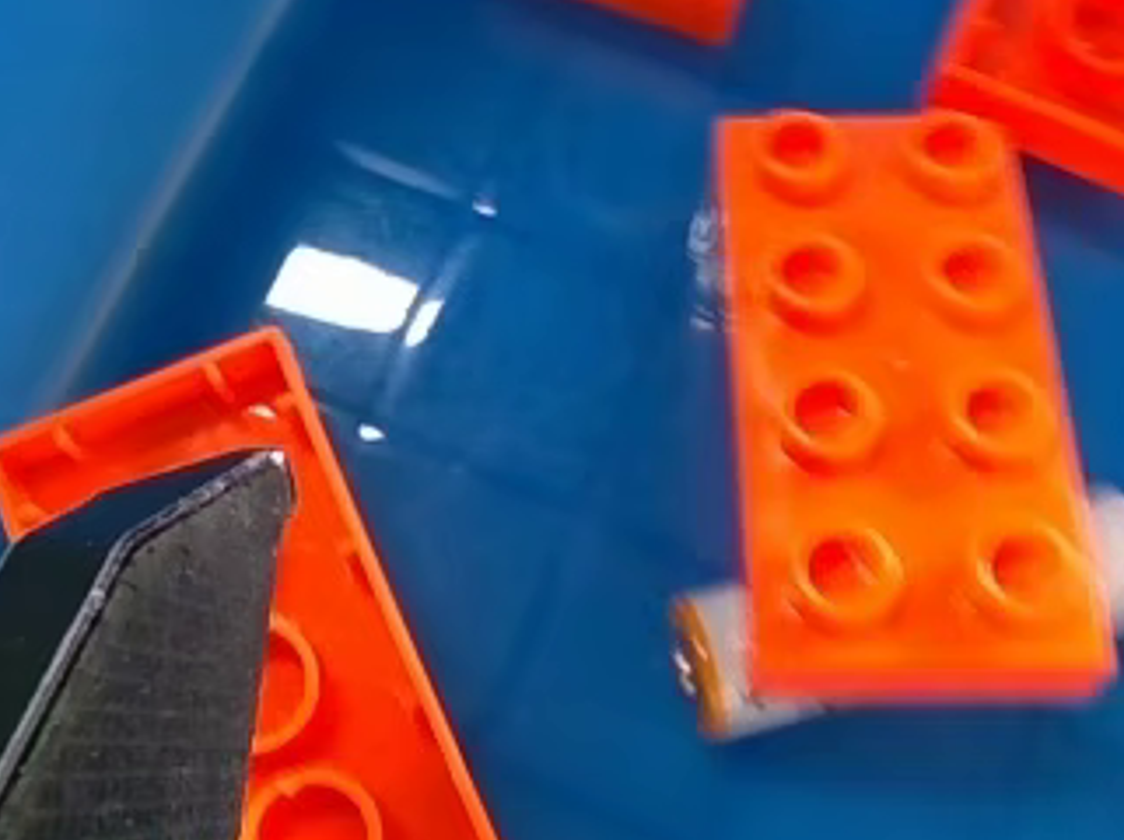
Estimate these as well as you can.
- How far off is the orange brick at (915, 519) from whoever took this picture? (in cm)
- 12.8 cm
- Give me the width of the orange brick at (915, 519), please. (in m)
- 0.031 m
